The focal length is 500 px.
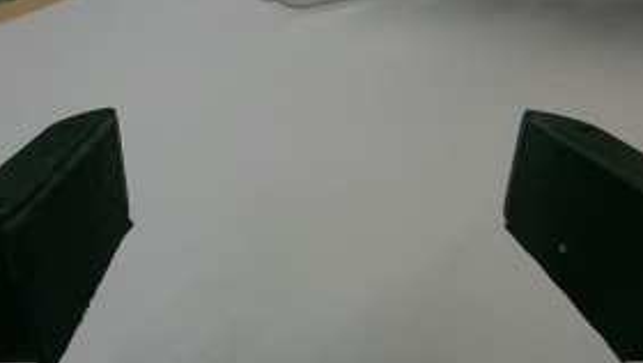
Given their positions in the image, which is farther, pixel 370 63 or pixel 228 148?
pixel 370 63

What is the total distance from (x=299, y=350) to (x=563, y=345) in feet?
0.307

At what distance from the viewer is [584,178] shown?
0.297ft

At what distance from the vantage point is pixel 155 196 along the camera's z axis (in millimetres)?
243

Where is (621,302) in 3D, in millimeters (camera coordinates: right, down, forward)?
(49, 20, 86)

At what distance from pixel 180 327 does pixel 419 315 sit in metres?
0.092

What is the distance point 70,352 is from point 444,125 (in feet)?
0.687

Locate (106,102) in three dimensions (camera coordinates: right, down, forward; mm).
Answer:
(-136, -50, 303)

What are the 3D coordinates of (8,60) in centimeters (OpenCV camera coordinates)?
(-23.3, -8.9, 34.8)

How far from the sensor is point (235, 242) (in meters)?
0.221

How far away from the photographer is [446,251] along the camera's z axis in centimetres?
21.6

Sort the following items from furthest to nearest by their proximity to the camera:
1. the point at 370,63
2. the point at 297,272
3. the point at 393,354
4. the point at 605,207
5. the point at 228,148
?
the point at 370,63
the point at 228,148
the point at 297,272
the point at 393,354
the point at 605,207

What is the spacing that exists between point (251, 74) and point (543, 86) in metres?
0.177

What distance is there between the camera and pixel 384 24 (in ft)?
1.192

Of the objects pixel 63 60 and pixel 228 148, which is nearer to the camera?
pixel 228 148

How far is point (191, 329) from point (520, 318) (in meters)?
0.124

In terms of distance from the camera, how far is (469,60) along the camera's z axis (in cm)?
32.3

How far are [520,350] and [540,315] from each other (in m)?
0.018

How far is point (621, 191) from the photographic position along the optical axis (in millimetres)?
83

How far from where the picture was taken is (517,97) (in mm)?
293

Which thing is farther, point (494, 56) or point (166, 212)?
point (494, 56)

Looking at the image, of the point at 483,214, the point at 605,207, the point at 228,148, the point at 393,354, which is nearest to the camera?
the point at 605,207

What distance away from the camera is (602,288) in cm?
9.0
